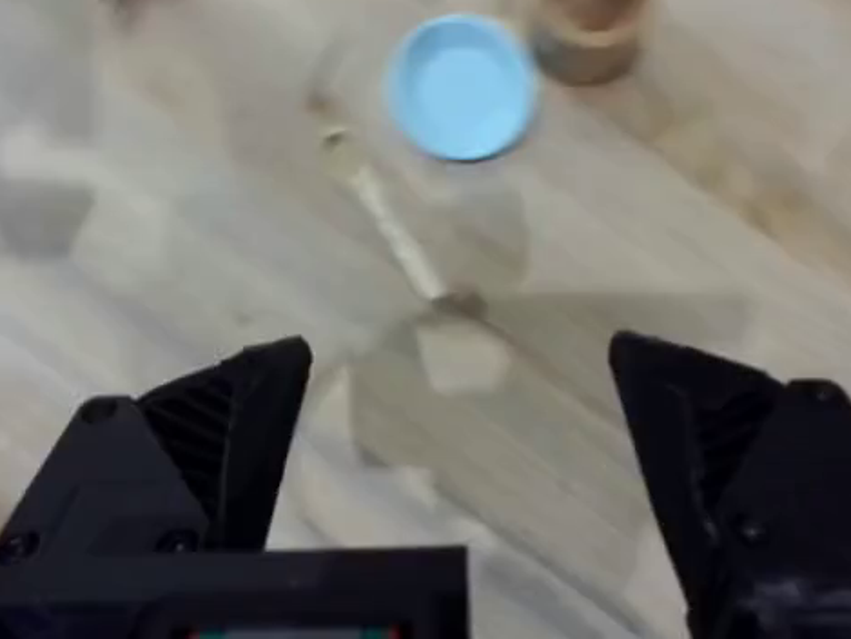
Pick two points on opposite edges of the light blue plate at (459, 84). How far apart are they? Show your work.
True size ≈ 8.0 cm
Edge pixels: (389, 88), (536, 88)
Apparent size = 536 - 389 = 147 px
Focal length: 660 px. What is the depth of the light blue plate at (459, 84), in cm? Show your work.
Distance = focal length · true size / apparent size = 660 · 8.0 / 147 = 35.9 cm
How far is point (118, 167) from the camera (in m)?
0.374
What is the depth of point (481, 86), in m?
0.370
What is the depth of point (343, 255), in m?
0.374
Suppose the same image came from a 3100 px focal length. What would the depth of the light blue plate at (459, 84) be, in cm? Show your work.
Distance = focal length · true size / apparent size = 3100 · 8.0 / 147 = 168.7 cm
